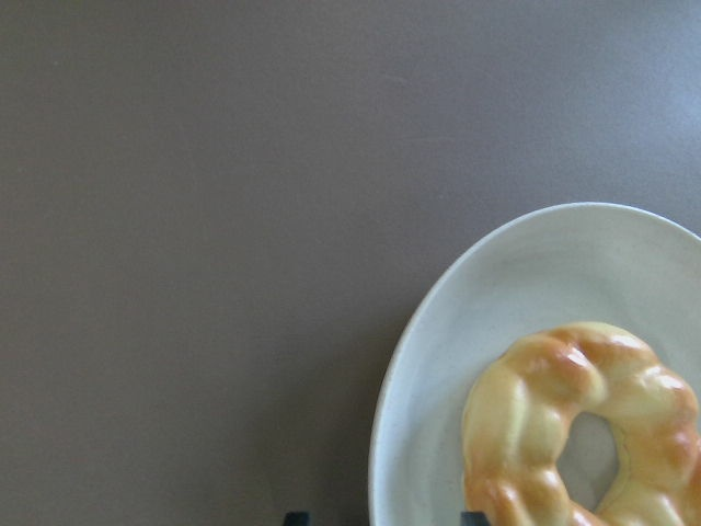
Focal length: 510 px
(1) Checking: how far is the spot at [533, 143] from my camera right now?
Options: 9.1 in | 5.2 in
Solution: 9.1 in
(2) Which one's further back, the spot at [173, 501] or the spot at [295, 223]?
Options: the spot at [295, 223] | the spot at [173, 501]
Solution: the spot at [295, 223]
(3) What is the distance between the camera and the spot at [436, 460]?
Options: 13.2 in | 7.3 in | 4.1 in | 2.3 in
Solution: 7.3 in
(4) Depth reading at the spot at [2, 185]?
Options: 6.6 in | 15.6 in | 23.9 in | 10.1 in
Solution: 6.6 in
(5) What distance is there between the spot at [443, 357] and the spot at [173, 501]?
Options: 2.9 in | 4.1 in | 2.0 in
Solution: 4.1 in
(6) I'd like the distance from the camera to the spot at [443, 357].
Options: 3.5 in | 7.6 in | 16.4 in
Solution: 7.6 in
